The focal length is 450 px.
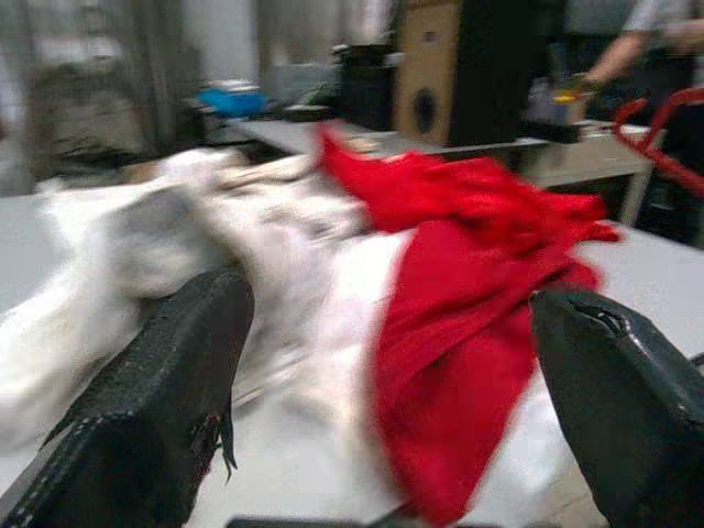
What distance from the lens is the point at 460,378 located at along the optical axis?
24.7 cm

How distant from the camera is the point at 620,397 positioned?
0.070m

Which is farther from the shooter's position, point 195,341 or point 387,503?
point 387,503

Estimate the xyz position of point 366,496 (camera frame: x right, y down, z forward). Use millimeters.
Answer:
(7, 127, 246)

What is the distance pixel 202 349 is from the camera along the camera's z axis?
0.240ft

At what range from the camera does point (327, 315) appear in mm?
311

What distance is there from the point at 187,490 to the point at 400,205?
1.094 feet

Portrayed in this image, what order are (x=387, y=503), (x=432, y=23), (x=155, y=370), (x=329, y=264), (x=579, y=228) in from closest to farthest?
1. (x=155, y=370)
2. (x=387, y=503)
3. (x=329, y=264)
4. (x=579, y=228)
5. (x=432, y=23)

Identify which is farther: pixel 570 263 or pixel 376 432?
pixel 570 263

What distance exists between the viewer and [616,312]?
76 millimetres

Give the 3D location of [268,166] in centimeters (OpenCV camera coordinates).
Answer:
(-8.0, -9.3, 42.0)

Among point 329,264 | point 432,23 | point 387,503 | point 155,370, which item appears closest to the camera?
point 155,370

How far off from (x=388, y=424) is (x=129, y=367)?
19.7 centimetres

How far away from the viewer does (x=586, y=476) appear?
0.269 ft

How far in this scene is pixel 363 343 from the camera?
0.969ft

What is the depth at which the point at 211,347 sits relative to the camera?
0.253 feet

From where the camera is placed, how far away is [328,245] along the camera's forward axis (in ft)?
1.138

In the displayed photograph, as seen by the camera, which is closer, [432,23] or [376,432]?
[376,432]

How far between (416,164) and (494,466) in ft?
0.975

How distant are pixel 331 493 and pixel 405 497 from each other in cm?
4.7

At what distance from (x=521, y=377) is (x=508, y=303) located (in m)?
0.052

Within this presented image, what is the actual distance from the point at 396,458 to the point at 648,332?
7.27 inches

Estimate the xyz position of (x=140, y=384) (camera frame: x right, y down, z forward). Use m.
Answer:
(-0.029, 0.016, 0.060)
